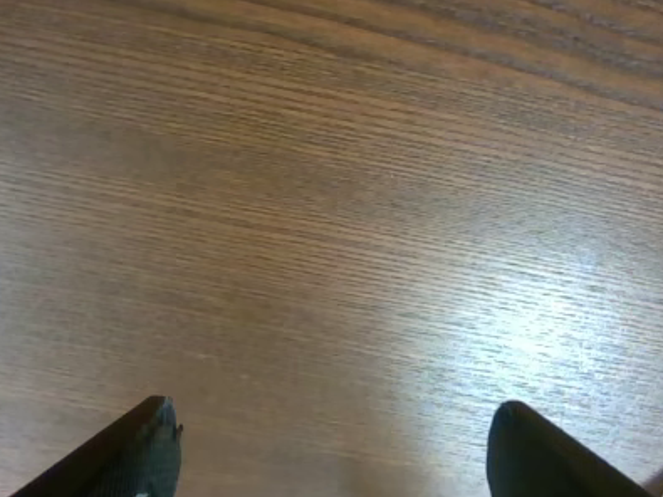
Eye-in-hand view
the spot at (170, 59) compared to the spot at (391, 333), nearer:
the spot at (170, 59)
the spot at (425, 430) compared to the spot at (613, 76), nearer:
the spot at (613, 76)
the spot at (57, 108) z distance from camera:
189 millimeters
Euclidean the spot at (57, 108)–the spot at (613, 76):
192 millimeters
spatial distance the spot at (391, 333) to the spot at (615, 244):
94 millimeters
